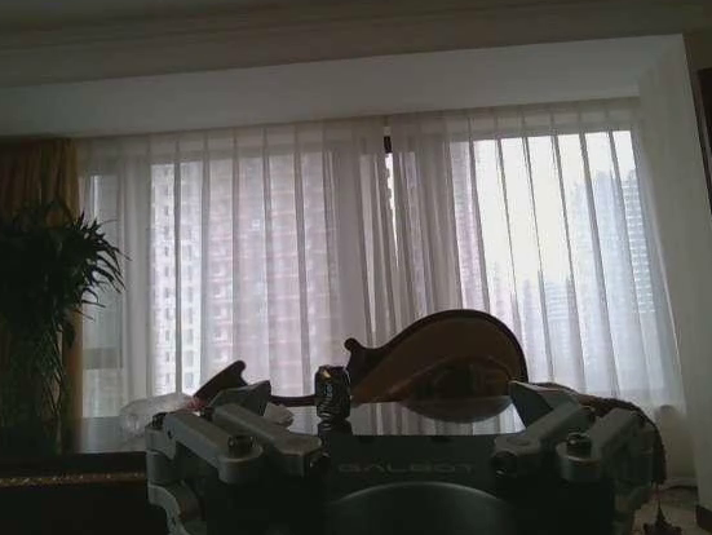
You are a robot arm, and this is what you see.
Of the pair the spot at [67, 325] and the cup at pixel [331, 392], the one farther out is the spot at [67, 325].
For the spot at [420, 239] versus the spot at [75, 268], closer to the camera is the spot at [75, 268].
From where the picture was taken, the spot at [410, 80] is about 2.48 metres away.
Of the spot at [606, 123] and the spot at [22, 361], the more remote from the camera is the spot at [606, 123].
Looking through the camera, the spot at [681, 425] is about 2.74 metres away.
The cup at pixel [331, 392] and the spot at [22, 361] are 1.98 metres apart.
